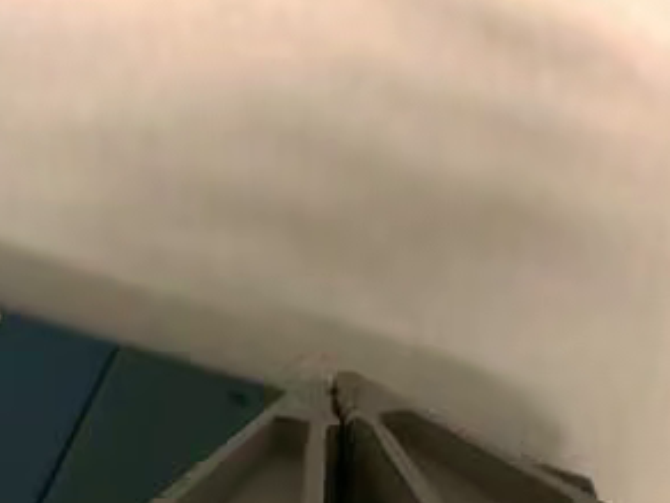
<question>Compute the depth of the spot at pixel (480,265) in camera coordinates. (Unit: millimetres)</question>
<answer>194 millimetres</answer>
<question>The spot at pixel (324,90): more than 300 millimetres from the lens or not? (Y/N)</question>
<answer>N</answer>
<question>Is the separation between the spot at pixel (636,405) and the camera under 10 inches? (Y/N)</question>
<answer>Y</answer>
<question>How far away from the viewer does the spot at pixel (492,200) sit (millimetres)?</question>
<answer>190 millimetres</answer>
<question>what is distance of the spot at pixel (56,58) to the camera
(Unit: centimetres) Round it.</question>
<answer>18 centimetres</answer>
